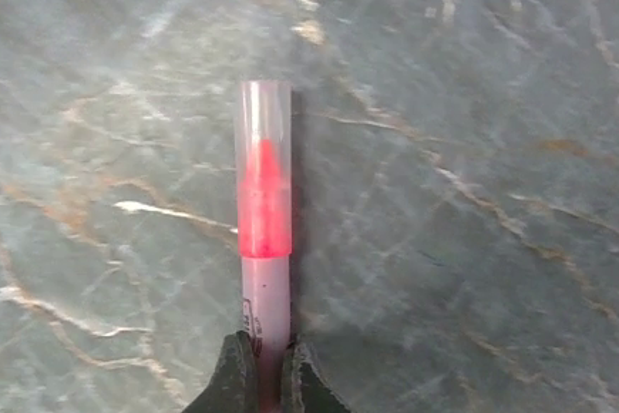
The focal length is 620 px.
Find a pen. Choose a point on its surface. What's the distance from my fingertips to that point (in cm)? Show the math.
Where the fingertips would meet: pixel (273, 347), depth ≈ 15.0 cm
Pen: pixel (263, 98), depth ≈ 13.7 cm
Ahead = object depth − fingertip depth = 13.7 − 15.0 = -1.3 cm
Right of the fingertips ≈ -0.2 cm
Down from the fingertips ≈ -5.7 cm
Total distance = √(ahead² + right² + down²) = √((-1.3)² + (-0.2)² + (-5.7)²) = 5.8 cm
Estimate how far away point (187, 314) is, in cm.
15.7
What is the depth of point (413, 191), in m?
0.146
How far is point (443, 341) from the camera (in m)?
0.152
